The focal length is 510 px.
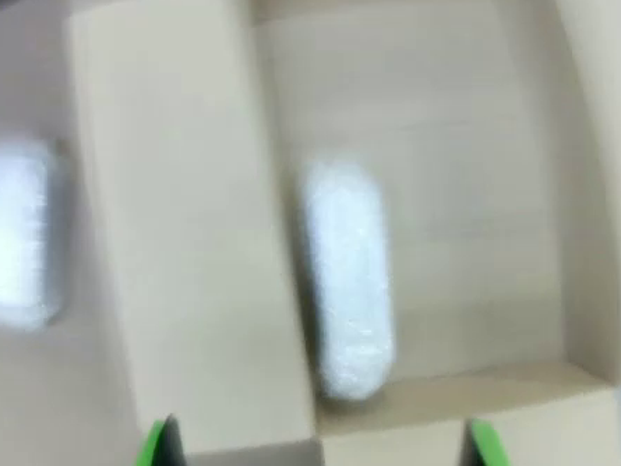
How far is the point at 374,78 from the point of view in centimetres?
44.0

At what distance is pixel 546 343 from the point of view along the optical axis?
1.451 feet

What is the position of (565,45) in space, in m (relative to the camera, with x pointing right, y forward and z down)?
(0.208, 0.360, -0.158)

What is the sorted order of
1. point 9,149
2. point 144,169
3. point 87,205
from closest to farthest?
point 144,169
point 9,149
point 87,205

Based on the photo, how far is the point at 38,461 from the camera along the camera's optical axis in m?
0.457

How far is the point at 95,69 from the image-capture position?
1.058 feet

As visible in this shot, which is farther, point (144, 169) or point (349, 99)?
point (349, 99)

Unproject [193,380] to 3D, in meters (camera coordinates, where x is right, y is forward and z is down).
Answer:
(-0.080, 0.330, 0.100)

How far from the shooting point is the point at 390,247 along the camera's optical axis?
44.3cm

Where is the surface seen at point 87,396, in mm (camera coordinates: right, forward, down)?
(-225, 454, 161)

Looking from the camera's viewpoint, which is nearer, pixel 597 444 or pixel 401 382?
pixel 597 444

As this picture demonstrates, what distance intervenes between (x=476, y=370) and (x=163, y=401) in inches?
11.17

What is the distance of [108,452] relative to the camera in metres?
0.454

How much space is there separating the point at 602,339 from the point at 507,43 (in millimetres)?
283

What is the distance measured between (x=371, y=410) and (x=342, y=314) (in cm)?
9.1

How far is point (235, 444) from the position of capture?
333mm

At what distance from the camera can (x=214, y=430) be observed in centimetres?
33.1

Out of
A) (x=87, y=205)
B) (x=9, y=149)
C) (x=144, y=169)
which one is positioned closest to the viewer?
(x=144, y=169)

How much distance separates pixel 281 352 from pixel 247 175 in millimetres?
123

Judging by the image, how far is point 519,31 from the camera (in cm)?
43.6

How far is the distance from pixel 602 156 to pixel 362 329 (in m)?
0.232

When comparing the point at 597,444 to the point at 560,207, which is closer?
the point at 597,444
